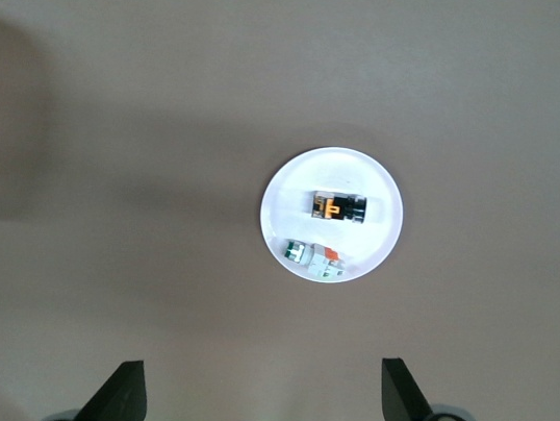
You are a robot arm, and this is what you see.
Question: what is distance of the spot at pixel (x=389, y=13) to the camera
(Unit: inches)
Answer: 19 inches

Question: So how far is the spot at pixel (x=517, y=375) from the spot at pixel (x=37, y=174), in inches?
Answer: 30 inches

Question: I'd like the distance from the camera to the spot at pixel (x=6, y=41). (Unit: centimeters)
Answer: 50 centimeters

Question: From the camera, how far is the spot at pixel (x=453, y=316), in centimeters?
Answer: 58 centimeters

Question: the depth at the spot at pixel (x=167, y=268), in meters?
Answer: 0.57 meters

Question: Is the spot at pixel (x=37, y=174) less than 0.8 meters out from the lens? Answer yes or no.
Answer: yes

